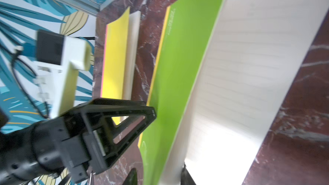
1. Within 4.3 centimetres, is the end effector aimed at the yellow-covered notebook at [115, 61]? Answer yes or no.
No
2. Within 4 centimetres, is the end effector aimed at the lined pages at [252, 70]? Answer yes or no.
No
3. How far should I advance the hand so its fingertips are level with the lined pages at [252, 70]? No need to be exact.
Roughly 5 centimetres.
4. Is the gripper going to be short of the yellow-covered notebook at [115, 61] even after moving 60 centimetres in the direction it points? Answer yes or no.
No
